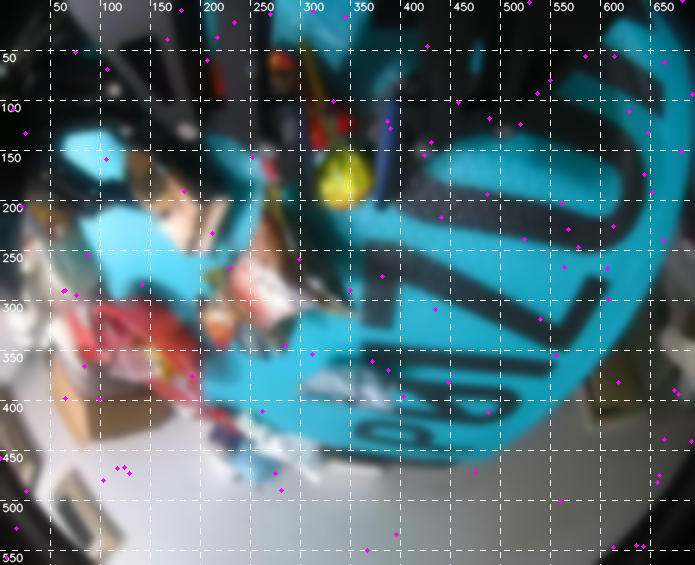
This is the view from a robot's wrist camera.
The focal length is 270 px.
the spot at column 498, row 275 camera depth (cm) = 14.1
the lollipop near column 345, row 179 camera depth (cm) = 10.4
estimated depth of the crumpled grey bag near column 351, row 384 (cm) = 18.9
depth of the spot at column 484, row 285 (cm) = 14.8
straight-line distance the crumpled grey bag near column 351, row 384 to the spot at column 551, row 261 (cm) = 16.2
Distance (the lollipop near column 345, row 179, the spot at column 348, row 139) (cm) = 3.2
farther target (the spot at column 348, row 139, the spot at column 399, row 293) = spot at column 399, row 293
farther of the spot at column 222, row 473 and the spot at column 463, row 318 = spot at column 222, row 473
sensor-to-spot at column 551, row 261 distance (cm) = 12.5
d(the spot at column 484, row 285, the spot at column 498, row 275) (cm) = 1.1
